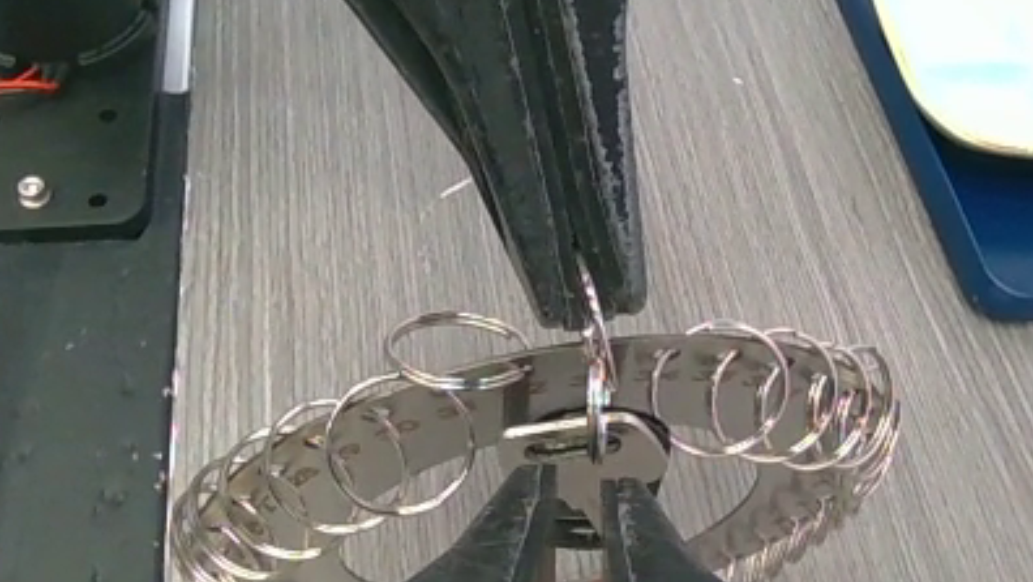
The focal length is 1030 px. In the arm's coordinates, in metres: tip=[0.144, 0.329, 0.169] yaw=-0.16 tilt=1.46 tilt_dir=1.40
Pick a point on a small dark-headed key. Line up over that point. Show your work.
Small dark-headed key: at (583, 439)
Spot straight below the gripper: (561, 551)
Gap right in the image ≈ 0.002 m
Gap up in the image ≈ 0.011 m
Image right, in the arm's axes = (cos(yaw), sin(yaw)) = (cos(-0.16), sin(-0.16)) = (0.987, -0.159)
Image up, in the arm's axes = (-sin(yaw), cos(yaw)) = (0.159, 0.987)
Move = gap right * image right + gap up * image up = 0.002 * (0.987, -0.159) + 0.011 * (0.159, 0.987) = (0.004, 0.011) m
Target = tip + move = (0.144, 0.329) + (0.004, 0.011) = (0.148, 0.340) m
Distance to move = sqrt(0.004^2 + 0.011^2) = 0.012 m
Lined up already (within 0.02 m)? 0.012 < 0.02, so yes
